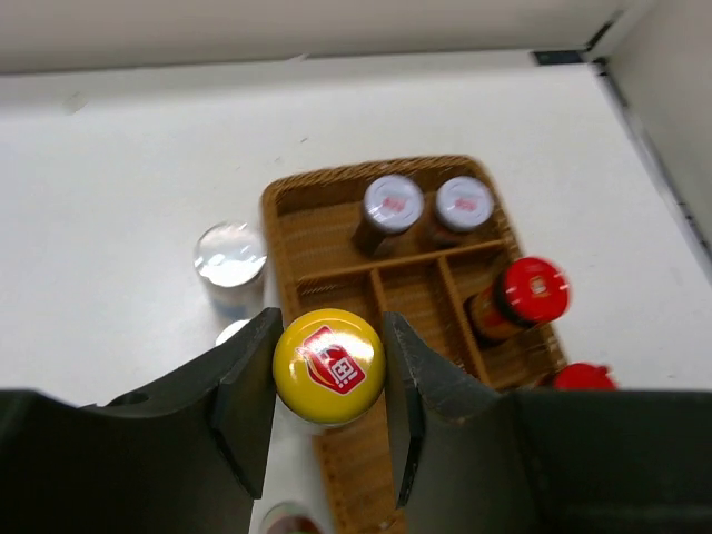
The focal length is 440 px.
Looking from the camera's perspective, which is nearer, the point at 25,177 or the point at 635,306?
the point at 25,177

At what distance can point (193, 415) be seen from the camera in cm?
6.7

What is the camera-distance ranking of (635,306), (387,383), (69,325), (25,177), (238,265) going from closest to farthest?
1. (387,383)
2. (238,265)
3. (69,325)
4. (25,177)
5. (635,306)

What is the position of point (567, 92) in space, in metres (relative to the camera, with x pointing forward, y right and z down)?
(0.732, 0.373, -0.302)

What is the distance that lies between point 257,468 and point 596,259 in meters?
0.637

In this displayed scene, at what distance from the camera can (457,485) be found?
5.6 cm

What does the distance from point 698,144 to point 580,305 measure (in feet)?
1.302

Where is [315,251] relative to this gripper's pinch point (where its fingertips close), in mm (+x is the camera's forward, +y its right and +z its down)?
(382, -34, -40)

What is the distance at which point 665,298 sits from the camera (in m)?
0.617

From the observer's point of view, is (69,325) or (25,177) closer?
(69,325)

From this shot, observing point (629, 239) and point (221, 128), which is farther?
point (629, 239)

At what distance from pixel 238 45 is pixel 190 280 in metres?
0.355

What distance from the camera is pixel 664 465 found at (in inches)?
1.18

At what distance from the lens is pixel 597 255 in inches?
24.49

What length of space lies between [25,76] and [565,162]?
2.504ft

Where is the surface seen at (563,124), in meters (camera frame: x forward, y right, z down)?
(0.703, 0.350, -0.239)

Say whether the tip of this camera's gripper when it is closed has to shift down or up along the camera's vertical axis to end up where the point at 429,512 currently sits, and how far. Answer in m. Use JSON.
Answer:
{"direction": "down", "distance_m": 0.023}

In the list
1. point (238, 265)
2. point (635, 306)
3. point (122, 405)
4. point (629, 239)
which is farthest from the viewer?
point (629, 239)

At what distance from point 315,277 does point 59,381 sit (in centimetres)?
27.8

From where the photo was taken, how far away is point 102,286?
0.476 m

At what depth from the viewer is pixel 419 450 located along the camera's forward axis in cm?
7.0

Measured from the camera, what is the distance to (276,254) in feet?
1.523

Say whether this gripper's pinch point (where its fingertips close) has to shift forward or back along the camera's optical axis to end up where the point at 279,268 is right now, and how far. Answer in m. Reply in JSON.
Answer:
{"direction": "forward", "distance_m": 0.309}

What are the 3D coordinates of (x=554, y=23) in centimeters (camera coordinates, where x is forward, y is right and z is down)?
(74.0, 35.5, -42.4)

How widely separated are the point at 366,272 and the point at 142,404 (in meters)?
0.418

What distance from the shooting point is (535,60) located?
0.745 m

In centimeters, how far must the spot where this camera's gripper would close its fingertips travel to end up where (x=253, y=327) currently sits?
3.3
